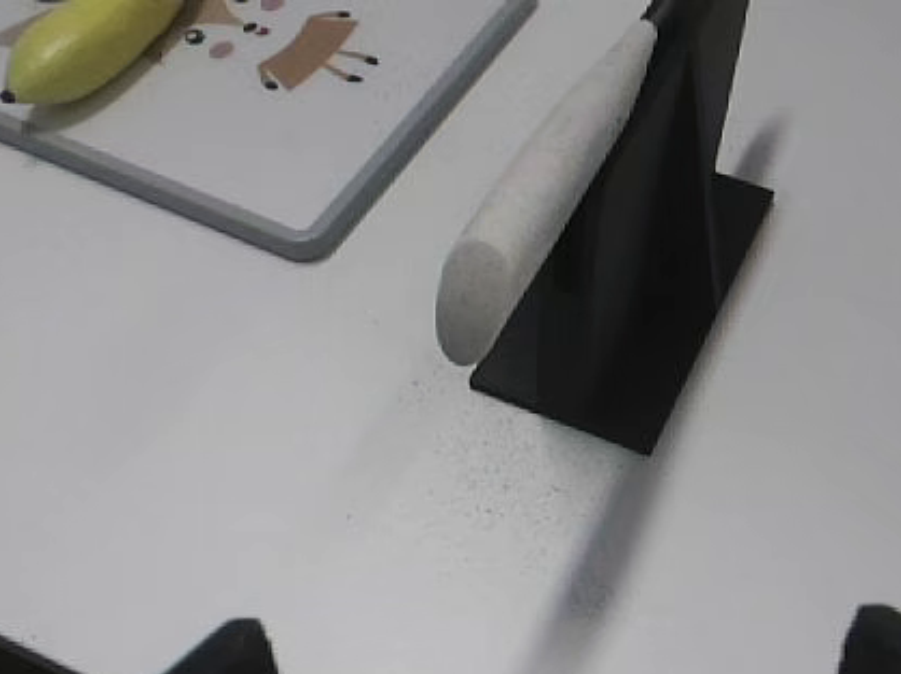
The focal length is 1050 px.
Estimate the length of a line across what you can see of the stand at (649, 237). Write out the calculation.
True size ≈ 16.2 cm
Endpoints: (559, 418), (736, 64)
Size in the image = √((736 - 559)² + (418 - 64)²) = 396 px
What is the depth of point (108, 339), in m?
0.421
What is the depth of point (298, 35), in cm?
51.8
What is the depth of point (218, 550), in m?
0.373
